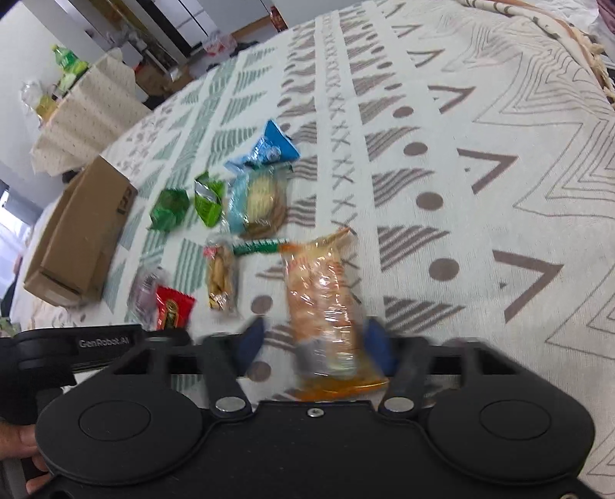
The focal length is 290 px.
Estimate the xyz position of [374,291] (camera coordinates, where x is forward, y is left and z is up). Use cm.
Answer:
(16.0, -3.4, -2.3)

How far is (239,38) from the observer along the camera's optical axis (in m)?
2.006

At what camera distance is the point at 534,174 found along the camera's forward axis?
0.137 m

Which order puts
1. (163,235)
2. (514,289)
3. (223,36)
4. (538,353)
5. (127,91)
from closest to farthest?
(538,353) → (514,289) → (163,235) → (127,91) → (223,36)

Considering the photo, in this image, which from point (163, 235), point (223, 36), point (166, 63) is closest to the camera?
point (163, 235)

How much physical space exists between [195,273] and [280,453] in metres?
0.216

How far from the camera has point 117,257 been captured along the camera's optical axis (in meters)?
0.319

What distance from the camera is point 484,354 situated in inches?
2.94

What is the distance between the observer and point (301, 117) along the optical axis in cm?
27.1

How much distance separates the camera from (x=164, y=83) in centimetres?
170.2

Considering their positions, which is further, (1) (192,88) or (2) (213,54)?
(2) (213,54)

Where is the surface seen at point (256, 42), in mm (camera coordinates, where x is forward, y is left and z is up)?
(1594, 413, 1471)

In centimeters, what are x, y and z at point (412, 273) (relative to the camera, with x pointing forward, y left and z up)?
(15.4, -5.4, -1.2)

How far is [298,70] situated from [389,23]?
148 millimetres

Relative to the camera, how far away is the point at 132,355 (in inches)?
2.86

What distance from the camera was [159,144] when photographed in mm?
446

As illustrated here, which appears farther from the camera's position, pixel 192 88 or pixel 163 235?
pixel 192 88

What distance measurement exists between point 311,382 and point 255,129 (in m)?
0.272

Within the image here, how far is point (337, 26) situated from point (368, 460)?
50.0 centimetres

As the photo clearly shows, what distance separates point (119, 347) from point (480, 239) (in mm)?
214

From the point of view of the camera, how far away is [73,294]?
262 mm

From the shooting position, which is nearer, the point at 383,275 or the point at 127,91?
the point at 383,275

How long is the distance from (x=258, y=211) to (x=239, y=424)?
0.564 feet
